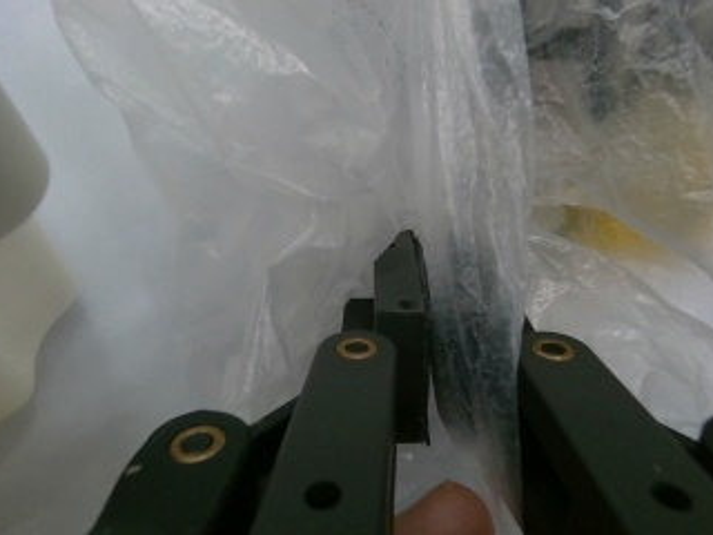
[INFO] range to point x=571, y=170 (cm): 16.0
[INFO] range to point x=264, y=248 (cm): 11.9
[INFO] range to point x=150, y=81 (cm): 13.9
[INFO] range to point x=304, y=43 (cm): 14.7
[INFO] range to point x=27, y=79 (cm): 14.0
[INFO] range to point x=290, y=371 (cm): 10.0
